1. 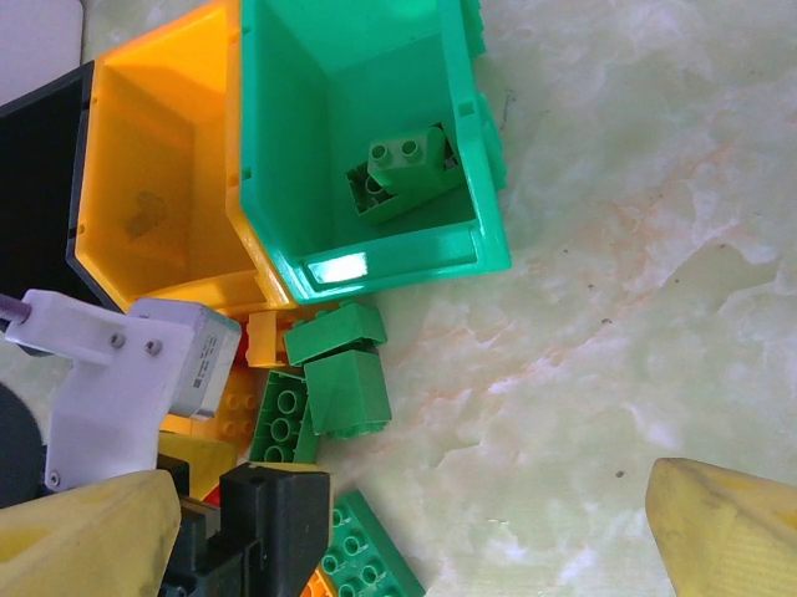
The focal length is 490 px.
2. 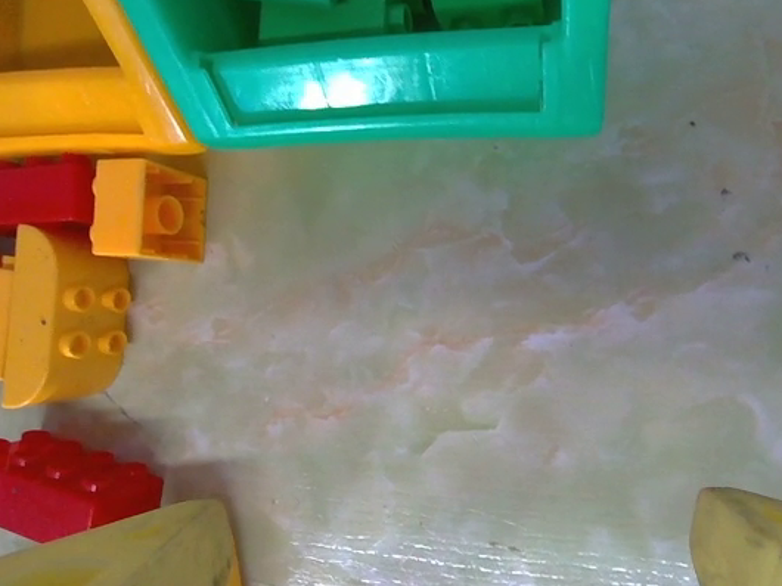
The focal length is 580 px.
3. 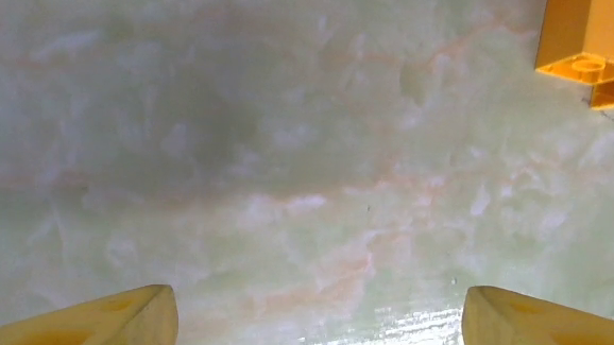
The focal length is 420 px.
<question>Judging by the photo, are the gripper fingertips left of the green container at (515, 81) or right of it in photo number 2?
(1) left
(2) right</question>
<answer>1</answer>
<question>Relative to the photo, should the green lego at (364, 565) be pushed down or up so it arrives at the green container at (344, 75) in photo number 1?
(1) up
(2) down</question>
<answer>1</answer>
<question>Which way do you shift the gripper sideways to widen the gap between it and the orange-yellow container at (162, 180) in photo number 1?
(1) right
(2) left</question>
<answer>1</answer>
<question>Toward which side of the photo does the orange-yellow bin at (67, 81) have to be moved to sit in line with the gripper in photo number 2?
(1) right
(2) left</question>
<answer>1</answer>
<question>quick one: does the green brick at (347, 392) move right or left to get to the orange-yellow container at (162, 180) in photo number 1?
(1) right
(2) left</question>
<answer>2</answer>
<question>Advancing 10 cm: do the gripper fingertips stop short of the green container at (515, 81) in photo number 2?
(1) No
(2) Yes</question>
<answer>1</answer>
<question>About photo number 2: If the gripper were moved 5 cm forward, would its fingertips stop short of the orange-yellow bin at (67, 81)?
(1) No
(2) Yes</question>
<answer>2</answer>
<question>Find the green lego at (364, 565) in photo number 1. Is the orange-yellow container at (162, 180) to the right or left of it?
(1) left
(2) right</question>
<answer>1</answer>
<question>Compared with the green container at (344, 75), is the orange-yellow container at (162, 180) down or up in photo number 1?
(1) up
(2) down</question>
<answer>2</answer>
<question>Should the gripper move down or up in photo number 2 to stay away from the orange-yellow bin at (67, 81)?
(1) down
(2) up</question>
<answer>1</answer>
